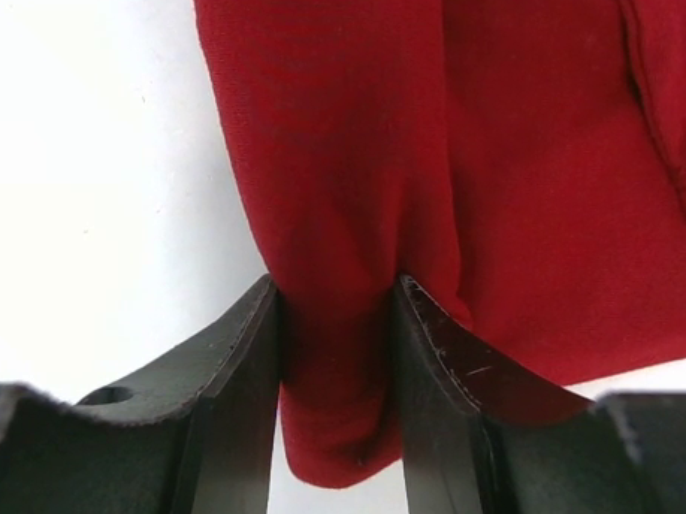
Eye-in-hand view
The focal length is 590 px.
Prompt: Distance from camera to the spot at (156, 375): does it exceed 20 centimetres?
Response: No.

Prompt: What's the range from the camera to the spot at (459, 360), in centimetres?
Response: 9.0

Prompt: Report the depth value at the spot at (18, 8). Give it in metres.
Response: 0.141

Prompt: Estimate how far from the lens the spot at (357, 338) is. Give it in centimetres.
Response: 14.3

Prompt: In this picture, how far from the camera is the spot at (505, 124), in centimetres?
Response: 15.7

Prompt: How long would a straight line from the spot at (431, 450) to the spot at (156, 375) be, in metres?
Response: 0.040

